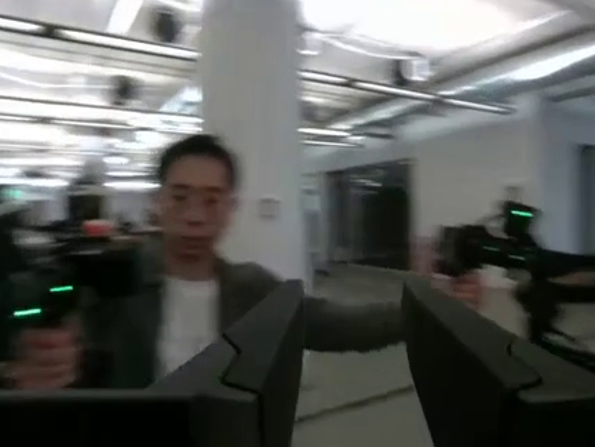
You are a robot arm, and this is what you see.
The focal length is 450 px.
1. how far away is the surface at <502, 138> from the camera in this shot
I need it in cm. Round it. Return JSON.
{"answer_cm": 496}
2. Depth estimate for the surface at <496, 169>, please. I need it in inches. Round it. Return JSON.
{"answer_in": 196}
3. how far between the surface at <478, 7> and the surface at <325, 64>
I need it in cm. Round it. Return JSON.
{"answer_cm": 154}
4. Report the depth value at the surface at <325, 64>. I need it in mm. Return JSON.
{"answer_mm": 4562}
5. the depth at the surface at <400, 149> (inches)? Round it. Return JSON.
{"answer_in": 211}
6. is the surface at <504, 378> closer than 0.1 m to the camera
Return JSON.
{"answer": true}
